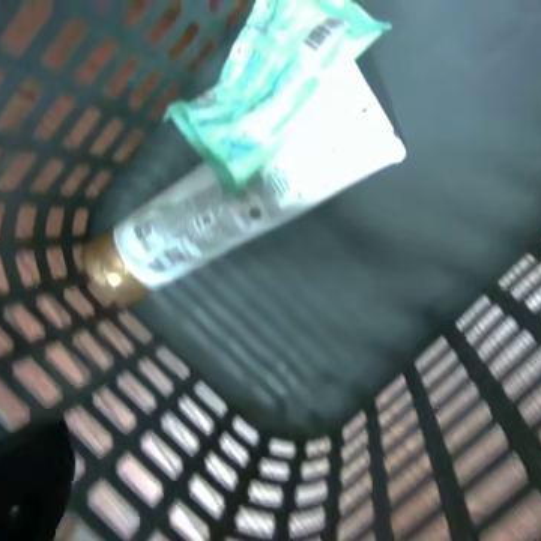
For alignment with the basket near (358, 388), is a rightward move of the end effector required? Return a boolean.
true

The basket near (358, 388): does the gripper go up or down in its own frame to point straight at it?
down

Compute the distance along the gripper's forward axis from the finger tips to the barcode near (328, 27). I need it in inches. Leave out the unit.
9.5

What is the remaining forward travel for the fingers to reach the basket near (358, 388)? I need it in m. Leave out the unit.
0.201

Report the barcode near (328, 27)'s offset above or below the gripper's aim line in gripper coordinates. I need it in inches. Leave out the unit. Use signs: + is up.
3.0

